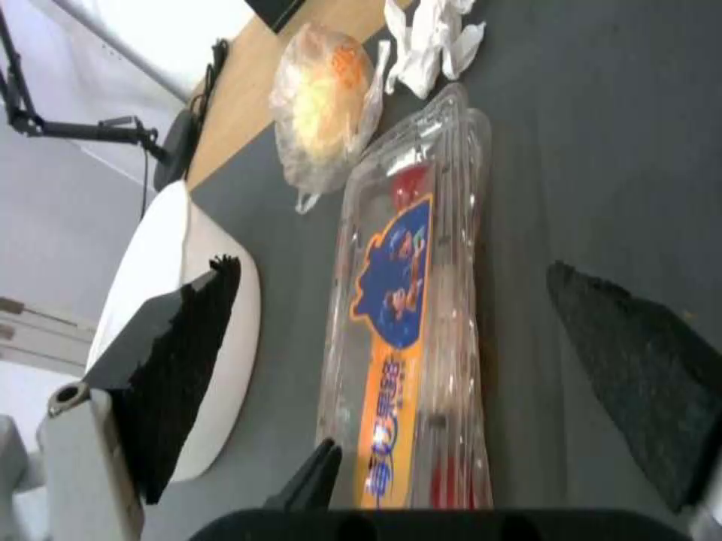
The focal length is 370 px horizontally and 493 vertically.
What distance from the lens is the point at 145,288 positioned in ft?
1.431

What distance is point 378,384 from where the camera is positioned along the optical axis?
20.2cm

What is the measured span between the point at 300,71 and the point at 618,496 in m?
0.307

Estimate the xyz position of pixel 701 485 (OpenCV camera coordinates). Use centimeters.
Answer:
(6.8, 3.2, 7.3)

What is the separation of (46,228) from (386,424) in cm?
113.0

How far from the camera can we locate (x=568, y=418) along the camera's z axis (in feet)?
0.538

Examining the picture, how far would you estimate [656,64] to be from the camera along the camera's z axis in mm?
182

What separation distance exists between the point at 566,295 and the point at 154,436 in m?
0.117

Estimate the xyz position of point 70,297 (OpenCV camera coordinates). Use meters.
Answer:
(-0.754, 0.054, 0.936)

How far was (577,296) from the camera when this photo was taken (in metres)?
0.110

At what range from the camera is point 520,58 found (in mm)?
240

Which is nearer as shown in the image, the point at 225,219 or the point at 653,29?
the point at 653,29

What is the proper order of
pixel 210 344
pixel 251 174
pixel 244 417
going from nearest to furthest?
1. pixel 210 344
2. pixel 244 417
3. pixel 251 174

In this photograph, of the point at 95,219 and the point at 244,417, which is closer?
the point at 244,417

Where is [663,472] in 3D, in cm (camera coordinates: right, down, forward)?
(6.5, 3.3, 7.9)

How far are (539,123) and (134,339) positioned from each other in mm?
221

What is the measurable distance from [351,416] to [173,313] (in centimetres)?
13.8

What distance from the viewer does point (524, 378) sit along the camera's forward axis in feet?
0.597

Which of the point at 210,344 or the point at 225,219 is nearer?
the point at 210,344

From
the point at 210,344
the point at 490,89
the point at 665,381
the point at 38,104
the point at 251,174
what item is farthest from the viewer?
the point at 38,104

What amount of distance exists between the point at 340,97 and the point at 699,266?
25.4cm

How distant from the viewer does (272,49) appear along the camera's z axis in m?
0.593

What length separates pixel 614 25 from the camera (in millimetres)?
203
